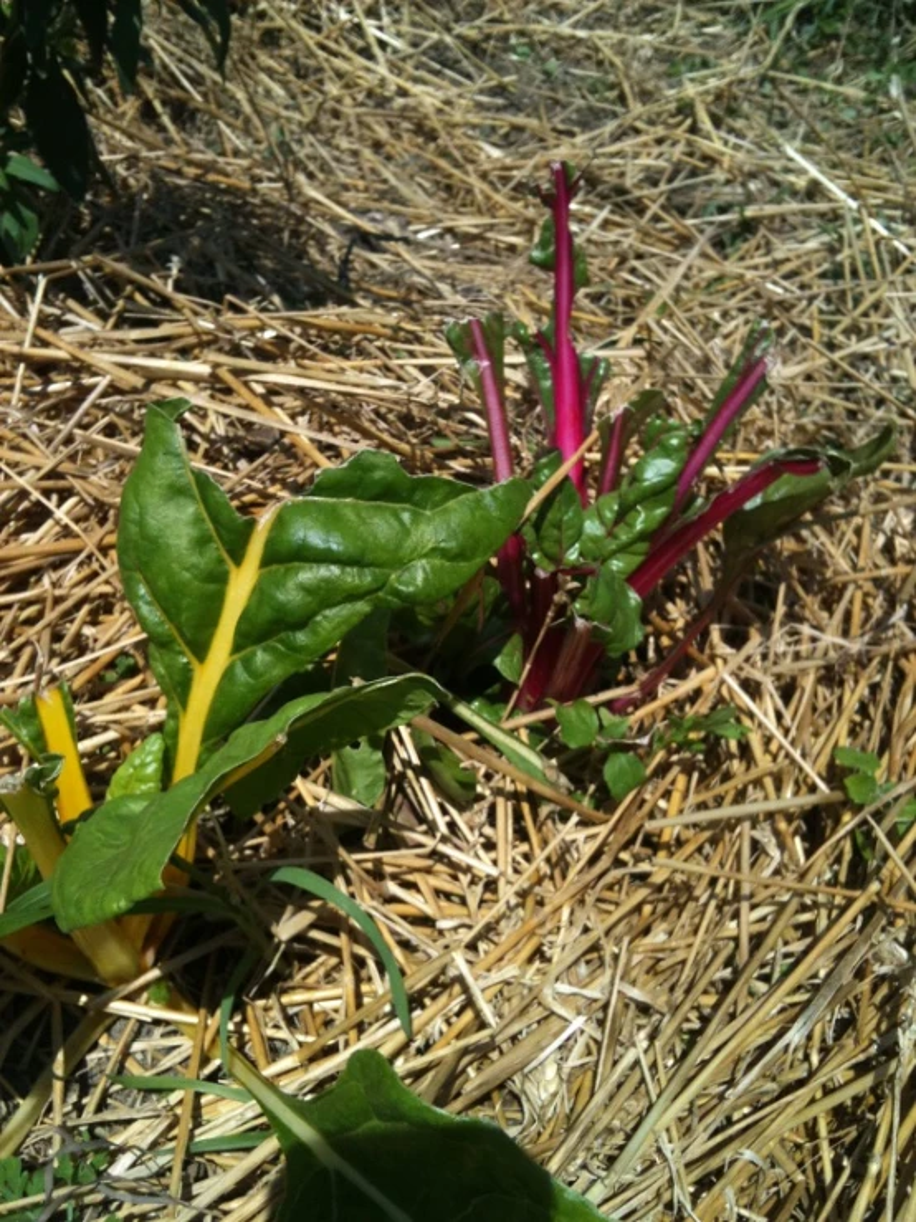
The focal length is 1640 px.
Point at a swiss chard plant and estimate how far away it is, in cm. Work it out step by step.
Pixel: (625, 490)
Edges: (566, 167), (640, 698)
Span in the image = √((640 − 566)² + (698 − 167)²) = 536 px
Physical span ≈ 29.1 cm
Depth = focal length × physical span / span in the image = 1640 × 29.1 / 536 = 89.0 cm
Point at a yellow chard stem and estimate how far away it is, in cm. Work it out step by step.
Pixel: (52, 840)
Edges: (35, 701), (108, 983)
Span in the image = √((108 − 35)² + (983 − 701)²) = 291 px
Physical span ≈ 13.3 cm
Depth = focal length × physical span / span in the image = 1640 × 13.3 / 291 = 75.0 cm
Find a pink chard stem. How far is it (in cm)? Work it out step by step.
Pixel: (562, 331)
Edges: (559, 162), (582, 496)
Span in the image = √((582 − 559)² + (496 − 162)²) = 335 px
Physical span ≈ 18.8 cm
Depth = focal length × physical span / span in the image = 1640 × 18.8 / 335 = 92.0 cm
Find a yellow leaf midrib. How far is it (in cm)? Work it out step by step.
Pixel: (219, 652)
Edges: (172, 781), (268, 513)
Span in the image = √((268 − 172)² + (781 − 513)²) = 285 px
Physical span ≈ 13.3 cm
Depth = focal length × physical span / span in the image = 1640 × 13.3 / 285 = 76.5 cm
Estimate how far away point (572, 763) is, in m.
0.909
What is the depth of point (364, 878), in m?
0.840
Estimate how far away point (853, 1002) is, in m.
0.821
